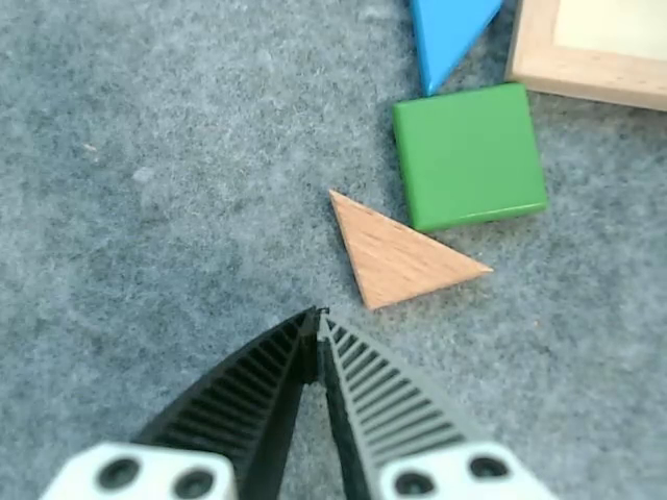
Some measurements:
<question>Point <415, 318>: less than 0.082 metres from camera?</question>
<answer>no</answer>
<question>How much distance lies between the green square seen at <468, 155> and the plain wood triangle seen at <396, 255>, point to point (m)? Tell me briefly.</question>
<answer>Just about 0.033 metres.</answer>
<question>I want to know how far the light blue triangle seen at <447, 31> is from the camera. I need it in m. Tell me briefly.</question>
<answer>Close to 0.129 metres.</answer>
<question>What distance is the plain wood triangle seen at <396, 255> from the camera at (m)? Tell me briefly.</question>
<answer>Roughly 0.126 metres.</answer>
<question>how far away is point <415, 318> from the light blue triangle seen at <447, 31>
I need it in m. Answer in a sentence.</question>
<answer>It's about 0.079 metres.</answer>
